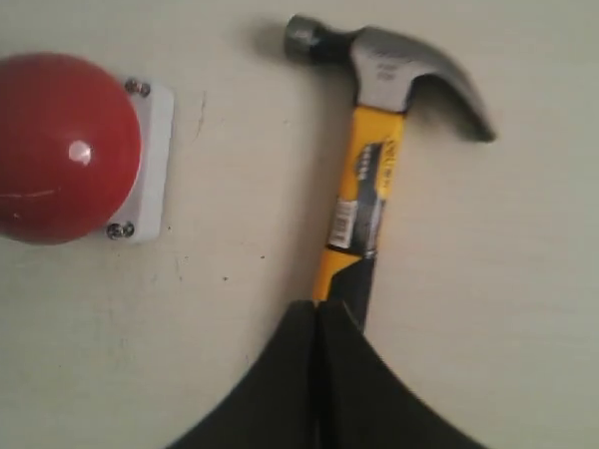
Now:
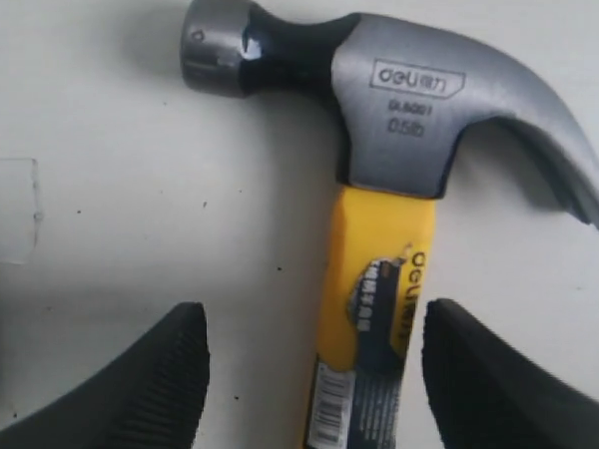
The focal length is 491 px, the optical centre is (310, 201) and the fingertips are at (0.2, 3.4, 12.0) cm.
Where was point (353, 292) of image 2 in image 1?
[357, 159]
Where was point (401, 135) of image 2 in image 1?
[383, 80]
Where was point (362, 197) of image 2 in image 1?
[364, 111]
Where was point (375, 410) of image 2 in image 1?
[366, 225]
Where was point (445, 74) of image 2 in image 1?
[404, 53]
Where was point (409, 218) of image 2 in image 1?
[387, 122]
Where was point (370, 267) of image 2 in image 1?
[366, 146]
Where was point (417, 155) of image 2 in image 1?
[391, 90]
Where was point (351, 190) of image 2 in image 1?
[359, 107]
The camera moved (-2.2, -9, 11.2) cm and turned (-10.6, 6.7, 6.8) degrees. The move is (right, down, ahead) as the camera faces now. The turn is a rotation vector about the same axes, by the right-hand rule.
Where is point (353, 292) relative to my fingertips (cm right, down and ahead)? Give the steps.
Same point in image 1: (357, 159)
Lens distortion: small
With the camera's turn undone = (357, 159) rotated by (10.6, -6.7, -6.8) degrees = (289, 63)
Shift in y = 63 - 292 = -229 px
Pixels from centre = 63 - 201 = -138 px
Depth = (focal length * move down - pixels from centre * move ahead) / shift = (491 * (-9) - (-138) * 11.2) / (-229) = (-4419 - (-1545.6)) / (-229) = -2873.4 / (-229) = 12.5 cm
Right of the camera = (x - centre x) * depth / focal length = (353 - 310) * 12.5 / 491 = 1.1 cm
Down from the camera = (y - centre y) * depth / focal length = (292 - 201) * 12.5 / 491 = 2.3 cm
From the fingertips = (right, down, depth) - fingertips = (1.1, 2.3, 12.5) - (0.2, 3.4, 12.0) = (0.9, -1.1, 0.5) cm
Would the fingertips close on that exact spot? maybe
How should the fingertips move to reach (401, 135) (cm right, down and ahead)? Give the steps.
Same point in image 1: (383, 80)
Lens distortion: small
With the camera's turn undone = (383, 80) rotated by (10.6, -6.7, -6.8) degrees = (307, -25)
Shift in y = -25 - 135 = -160 px
Pixels from centre = -25 - 201 = -226 px
Depth = (focal length * move down - pixels from centre * move ahead) / shift = (491 * (-9) - (-226) * 11.2) / (-160) = (-4419 - (-2531.2)) / (-160) = -1887.8 / (-160) = 11.8 cm
Right of the camera = (x - centre x) * depth / focal length = (401 - 310) * 11.8 / 491 = 2.2 cm
Down from the camera = (y - centre y) * depth / focal length = (135 - 201) * 11.8 / 491 = -1.6 cm
From the fingertips = (right, down, depth) - fingertips = (2.2, -1.6, 11.8) - (0.2, 3.4, 12.0) = (2.0, -5.0, -0.2) cm
Would the fingertips close on that exact spot? no
